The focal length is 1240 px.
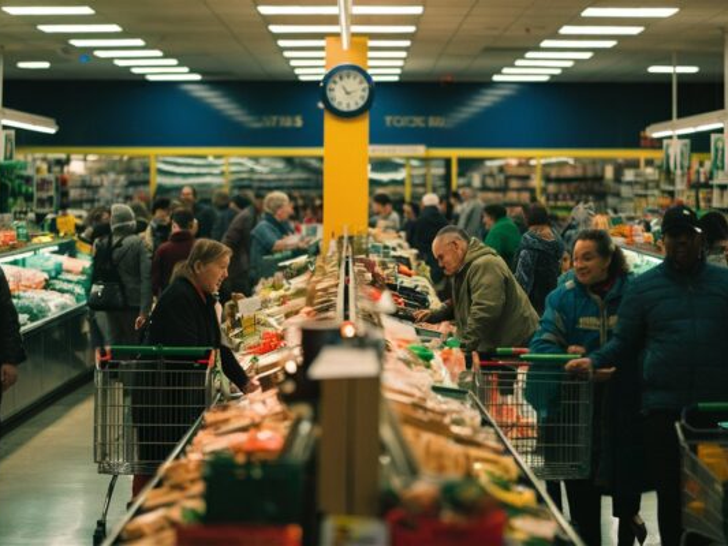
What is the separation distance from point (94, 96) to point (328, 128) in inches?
407

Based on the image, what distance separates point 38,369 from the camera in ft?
31.3

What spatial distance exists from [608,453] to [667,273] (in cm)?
88

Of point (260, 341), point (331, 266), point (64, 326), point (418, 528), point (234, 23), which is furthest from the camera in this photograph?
point (234, 23)

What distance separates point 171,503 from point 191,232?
6.49 m

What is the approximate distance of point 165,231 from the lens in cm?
1176

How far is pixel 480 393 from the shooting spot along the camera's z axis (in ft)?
17.0

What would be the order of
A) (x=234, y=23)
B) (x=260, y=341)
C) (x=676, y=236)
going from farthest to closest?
(x=234, y=23)
(x=260, y=341)
(x=676, y=236)

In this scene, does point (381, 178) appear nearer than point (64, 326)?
No

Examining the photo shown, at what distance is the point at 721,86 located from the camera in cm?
2215

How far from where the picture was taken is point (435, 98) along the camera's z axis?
22.4 metres

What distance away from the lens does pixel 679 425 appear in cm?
428

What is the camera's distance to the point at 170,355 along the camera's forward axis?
226 inches

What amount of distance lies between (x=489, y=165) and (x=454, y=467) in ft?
63.4

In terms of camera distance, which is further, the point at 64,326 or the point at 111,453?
the point at 64,326

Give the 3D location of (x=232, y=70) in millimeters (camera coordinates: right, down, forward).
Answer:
(-2110, -3265, 19968)

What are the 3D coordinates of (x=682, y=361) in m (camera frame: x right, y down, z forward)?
(1.27, 0.35, 4.97)

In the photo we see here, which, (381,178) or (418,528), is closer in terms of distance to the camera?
(418,528)

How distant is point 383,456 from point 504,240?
957 centimetres

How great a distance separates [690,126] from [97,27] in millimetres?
7674

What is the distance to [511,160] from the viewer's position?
72.5 ft

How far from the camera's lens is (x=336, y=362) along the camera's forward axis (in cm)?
249

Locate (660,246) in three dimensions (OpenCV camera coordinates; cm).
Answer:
(285, -26, 1197)
